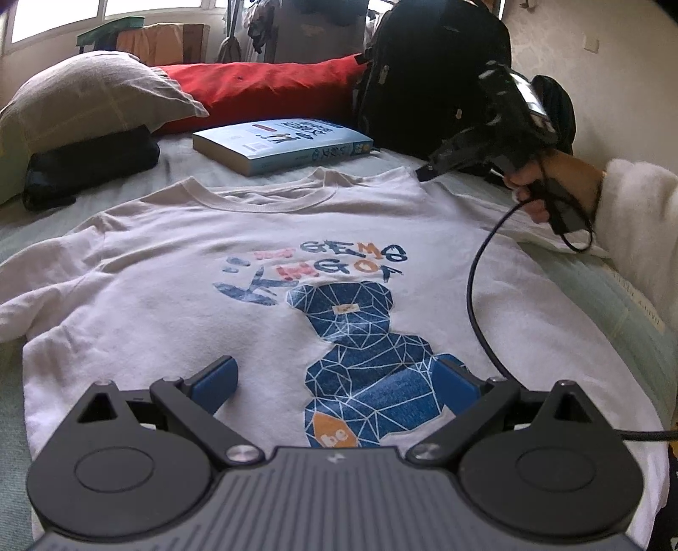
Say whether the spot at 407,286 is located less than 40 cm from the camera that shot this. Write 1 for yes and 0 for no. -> 1
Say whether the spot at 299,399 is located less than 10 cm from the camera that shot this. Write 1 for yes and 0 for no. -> 0
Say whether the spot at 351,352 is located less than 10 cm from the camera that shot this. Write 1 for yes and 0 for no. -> 0
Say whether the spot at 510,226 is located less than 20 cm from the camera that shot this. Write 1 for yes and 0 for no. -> 0
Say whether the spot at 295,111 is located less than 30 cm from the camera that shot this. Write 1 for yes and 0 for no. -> 0
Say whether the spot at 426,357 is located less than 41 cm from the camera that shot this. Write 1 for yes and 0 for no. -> 1
